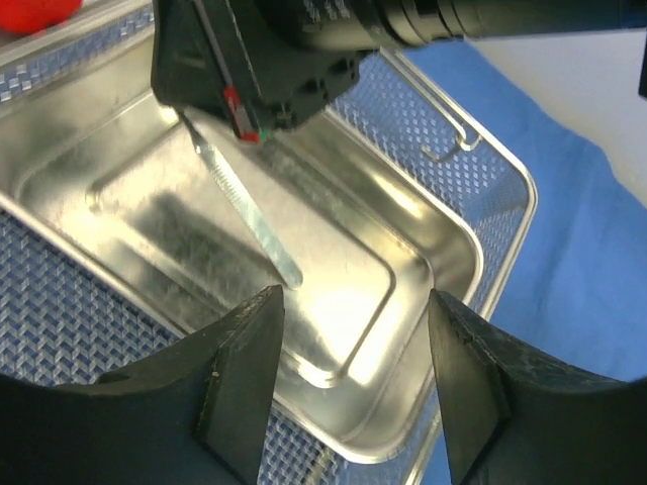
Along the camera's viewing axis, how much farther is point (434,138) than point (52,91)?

95 mm

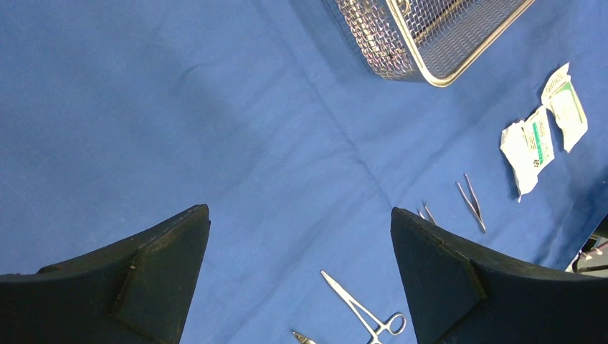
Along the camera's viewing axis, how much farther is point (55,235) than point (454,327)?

120 mm

